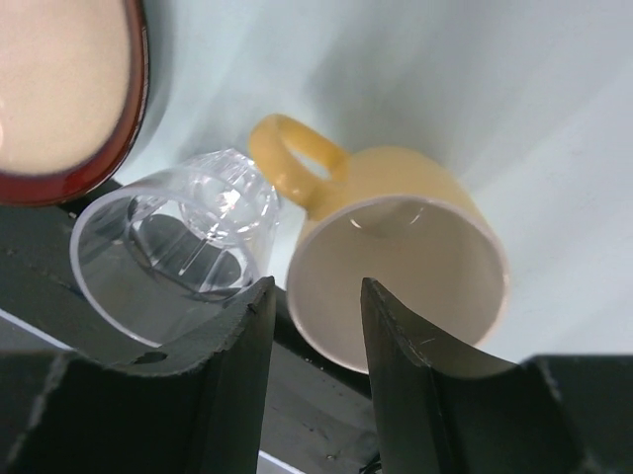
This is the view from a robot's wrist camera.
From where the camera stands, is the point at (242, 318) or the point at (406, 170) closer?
point at (242, 318)
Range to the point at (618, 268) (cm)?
23.6
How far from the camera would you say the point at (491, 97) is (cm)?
19.9
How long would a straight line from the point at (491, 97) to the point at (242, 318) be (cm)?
17.5
